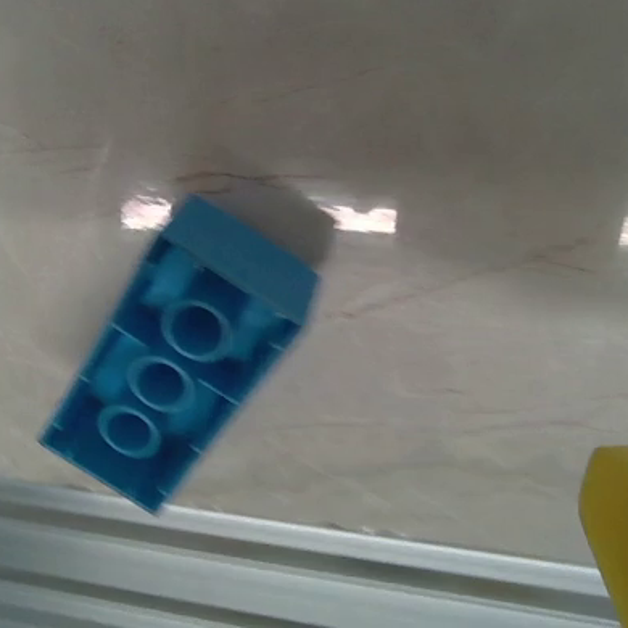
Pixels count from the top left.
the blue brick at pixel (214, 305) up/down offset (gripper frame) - 1.1 cm up
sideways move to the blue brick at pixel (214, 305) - 0.9 cm to the left
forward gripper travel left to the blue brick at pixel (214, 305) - 3.1 cm
